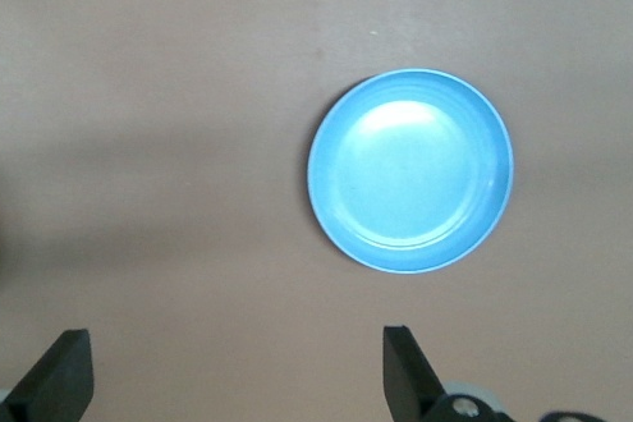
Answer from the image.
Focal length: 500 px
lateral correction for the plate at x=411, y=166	Right
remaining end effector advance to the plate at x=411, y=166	32.1 cm
